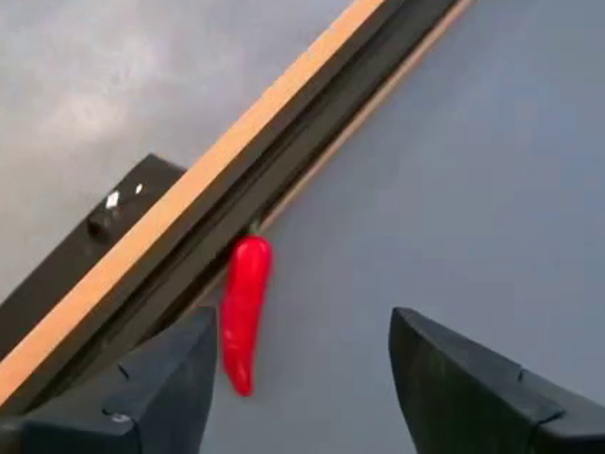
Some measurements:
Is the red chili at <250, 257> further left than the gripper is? yes
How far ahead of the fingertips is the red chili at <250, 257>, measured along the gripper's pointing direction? The red chili at <250, 257>: 5.5 cm.
